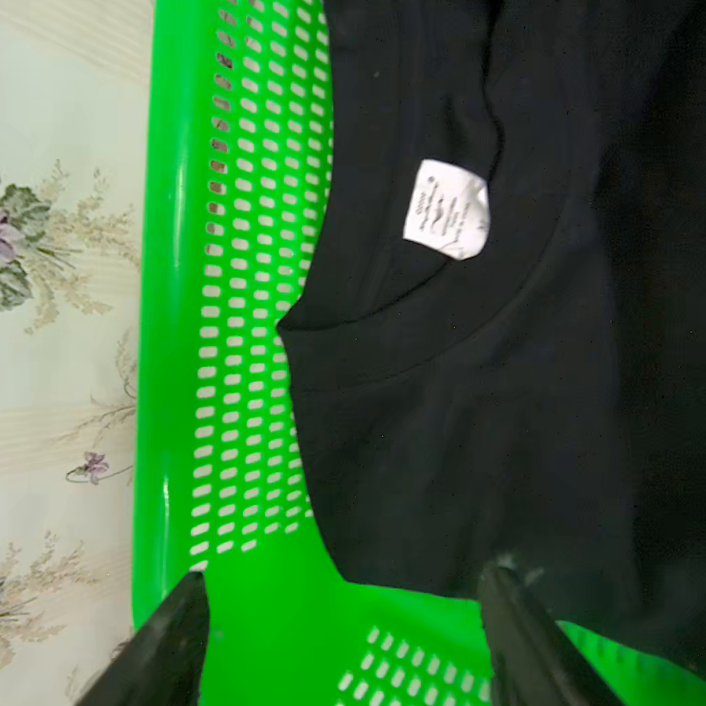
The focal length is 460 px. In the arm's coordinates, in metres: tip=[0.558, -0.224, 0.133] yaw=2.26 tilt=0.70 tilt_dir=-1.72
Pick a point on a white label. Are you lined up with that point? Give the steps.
White label: pixel (447, 223)
Spot straight below the gripper: (472, 476)
Gap right in the image ≈ -0.005 m
Gap up in the image ≈ 0.090 m
Image right, in the arm's axes = (cos(yaw), sin(yaw)) = (cos(2.26), sin(2.26)) = (-0.636, 0.772)
Image up, in the arm's axes = (-sin(yaw), cos(yaw)) = (-0.772, -0.636)
Move = gap right × image right + gap up × image up = -0.005 × (-0.636, 0.772) + 0.090 × (-0.772, -0.636) = (-0.066, -0.061) m
New position = tip + move = (0.558, -0.224) + (-0.066, -0.061) = (0.492, -0.285) m
Distance to move = √((-0.066)² + (-0.061)²) = 0.090 m
Lined up (within 0.02 m)? 0.090 ≥ 0.02, so no
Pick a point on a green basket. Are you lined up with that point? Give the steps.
Green basket: pixel (337, 661)
Spot straight below the gripper: (472, 476)
Gap right in the image ≈ -0.052 m
Gap up in the image ≈ -0.074 m
Image right, in the arm's axes = (cos(yaw), sin(yaw)) = (cos(2.26), sin(2.26)) = (-0.636, 0.772)
Image up, in the arm's axes = (-sin(yaw), cos(yaw)) = (-0.772, -0.636)
Move = gap right × image right + gap up × image up = -0.052 × (-0.636, 0.772) + (-0.074) × (-0.772, -0.636) = (0.090, 0.007) m
New position = tip + move = (0.558, -0.224) + (0.090, 0.007) = (0.648, -0.217) m
Distance to move = √(0.090² + 0.007²) = 0.090 m
Lined up (within 0.02 m)? 0.090 ≥ 0.02, so no
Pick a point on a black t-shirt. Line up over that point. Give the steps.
Black t-shirt: pixel (683, 405)
Spot straight below the gripper: (472, 476)
Gap right in the image ≈ 0.066 m
Gap up in the image ≈ 0.030 m
Image right, in the arm's axes = (cos(yaw), sin(yaw)) = (cos(2.26), sin(2.26)) = (-0.636, 0.772)
Image up, in the arm's axes = (-sin(yaw), cos(yaw)) = (-0.772, -0.636)
Move = gap right × image right + gap up × image up = 0.066 × (-0.636, 0.772) + 0.030 × (-0.772, -0.636) = (-0.065, 0.032) m
New position = tip + move = (0.558, -0.224) + (-0.065, 0.032) = (0.493, -0.192) m
Distance to move = √((-0.065)² + 0.032²) = 0.072 m
Lined up before moving (within 0.02 m)? 0.072 ≥ 0.02, so no
